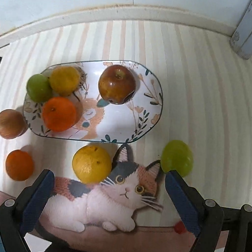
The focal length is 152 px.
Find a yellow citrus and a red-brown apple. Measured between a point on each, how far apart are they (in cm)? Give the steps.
Yellow citrus: pixel (91, 163), depth ~ 21.1 cm
Red-brown apple: pixel (116, 84), depth ~ 22.5 cm
Offset across the image ~ 12.4 cm
Depth offset = 22.5 - 21.1 = 1.4 cm
Straight-line distance = sqrt(offset across the image**2 + depth offset**2) = sqrt(12.4**2 + 1.4**2) = 12.5 cm
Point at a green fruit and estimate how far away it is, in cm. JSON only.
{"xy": [177, 157], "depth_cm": 20.7}
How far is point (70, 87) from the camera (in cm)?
26.2
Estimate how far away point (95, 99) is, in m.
0.284
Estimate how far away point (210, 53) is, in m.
0.275
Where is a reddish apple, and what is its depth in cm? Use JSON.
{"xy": [10, 124], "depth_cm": 25.9}
